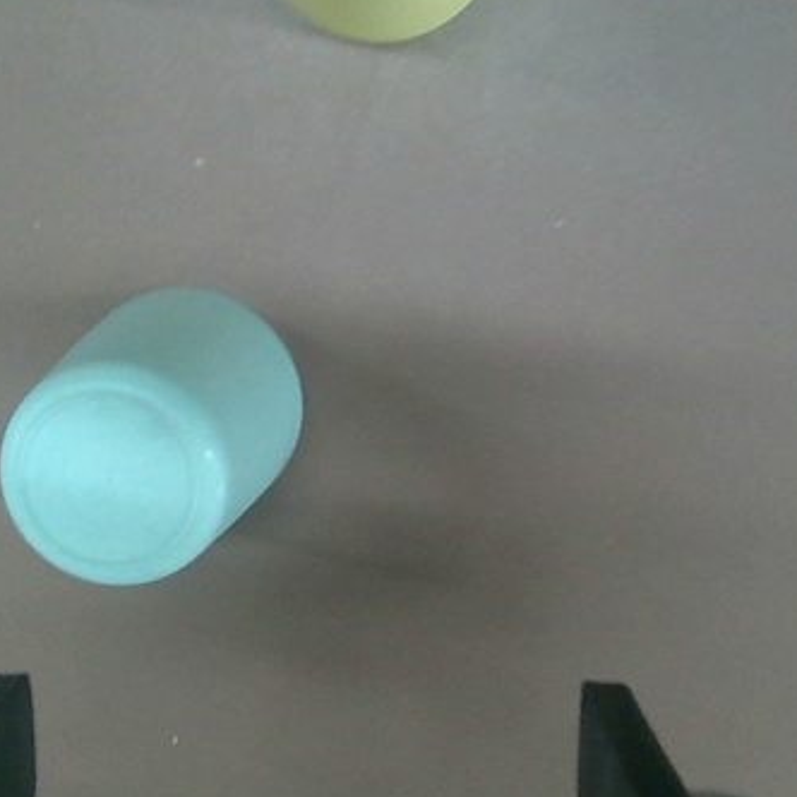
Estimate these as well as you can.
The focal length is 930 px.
Question: To push the green cup at (150, 435) off the nearer of the photo's left and right edges, which side of it do I poke, left or right?
[A] left
[B] right
Answer: B

Question: Would at least one of these be false in the camera view: 'the green cup at (150, 435) is left of the gripper', 'the gripper is right of the green cup at (150, 435)'?
[A] no
[B] yes
Answer: A

